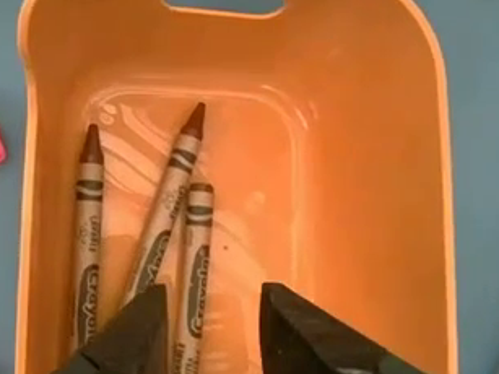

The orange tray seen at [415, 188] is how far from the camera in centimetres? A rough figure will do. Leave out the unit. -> 14
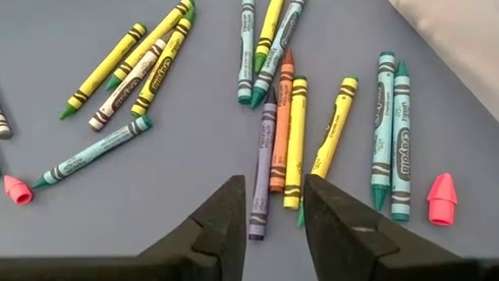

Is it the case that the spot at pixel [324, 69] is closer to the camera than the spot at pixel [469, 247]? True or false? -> false
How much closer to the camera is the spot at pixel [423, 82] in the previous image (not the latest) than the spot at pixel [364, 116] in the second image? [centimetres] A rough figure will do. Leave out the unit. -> 5
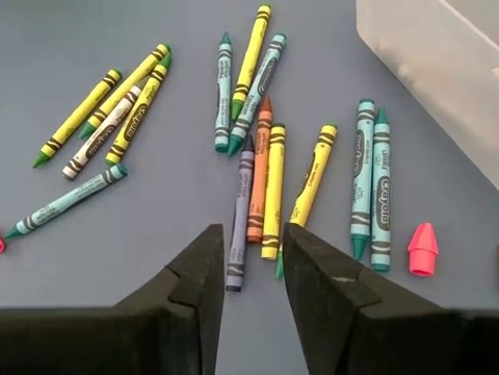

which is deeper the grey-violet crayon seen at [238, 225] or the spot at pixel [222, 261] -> grey-violet crayon seen at [238, 225]
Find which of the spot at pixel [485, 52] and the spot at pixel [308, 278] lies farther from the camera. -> spot at pixel [485, 52]
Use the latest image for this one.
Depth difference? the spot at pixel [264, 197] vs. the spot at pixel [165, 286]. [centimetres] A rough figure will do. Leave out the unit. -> 13
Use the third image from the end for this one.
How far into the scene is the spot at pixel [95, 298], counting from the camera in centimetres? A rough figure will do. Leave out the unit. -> 16
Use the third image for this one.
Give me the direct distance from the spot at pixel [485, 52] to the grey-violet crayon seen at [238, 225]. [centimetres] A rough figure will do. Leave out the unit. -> 13
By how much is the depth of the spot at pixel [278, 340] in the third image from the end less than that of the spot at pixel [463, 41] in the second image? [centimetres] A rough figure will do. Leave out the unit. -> 7
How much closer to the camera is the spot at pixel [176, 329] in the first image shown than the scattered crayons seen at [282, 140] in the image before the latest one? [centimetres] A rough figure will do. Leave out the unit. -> 3
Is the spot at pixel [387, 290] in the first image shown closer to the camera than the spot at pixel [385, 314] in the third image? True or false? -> false
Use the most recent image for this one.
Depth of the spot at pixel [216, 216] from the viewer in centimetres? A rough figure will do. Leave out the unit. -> 20
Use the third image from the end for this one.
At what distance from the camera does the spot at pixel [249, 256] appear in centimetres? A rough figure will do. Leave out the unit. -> 18
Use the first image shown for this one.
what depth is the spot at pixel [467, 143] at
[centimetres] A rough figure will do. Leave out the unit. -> 21
